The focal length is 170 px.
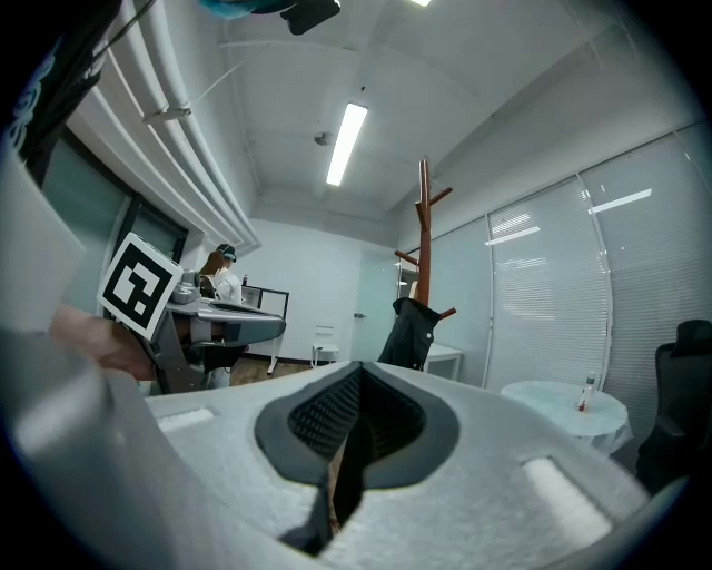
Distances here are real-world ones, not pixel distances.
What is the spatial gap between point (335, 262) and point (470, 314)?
7.657 ft

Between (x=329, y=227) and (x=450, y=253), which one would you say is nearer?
(x=450, y=253)

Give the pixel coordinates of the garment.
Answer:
(409,333)

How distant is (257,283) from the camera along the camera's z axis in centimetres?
265.0

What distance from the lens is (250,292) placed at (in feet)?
7.441

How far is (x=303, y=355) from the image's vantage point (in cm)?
277.3

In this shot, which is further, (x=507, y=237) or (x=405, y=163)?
(x=405, y=163)

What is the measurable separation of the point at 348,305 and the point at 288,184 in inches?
101.73

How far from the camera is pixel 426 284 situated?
46.7cm

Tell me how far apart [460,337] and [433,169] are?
8.398ft

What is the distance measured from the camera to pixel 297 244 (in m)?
2.923

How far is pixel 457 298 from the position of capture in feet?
6.589

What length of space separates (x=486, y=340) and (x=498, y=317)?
28.4 cm

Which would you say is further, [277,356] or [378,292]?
[378,292]

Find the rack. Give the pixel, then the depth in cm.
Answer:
(423, 228), 48.7 cm

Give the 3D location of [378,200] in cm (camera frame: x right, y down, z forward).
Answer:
(41.7, -167.3, 325.6)

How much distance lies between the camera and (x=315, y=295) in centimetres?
293.1

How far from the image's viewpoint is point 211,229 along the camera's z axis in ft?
5.974

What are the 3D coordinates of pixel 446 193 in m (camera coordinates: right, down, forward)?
(0.295, -0.298, 0.488)
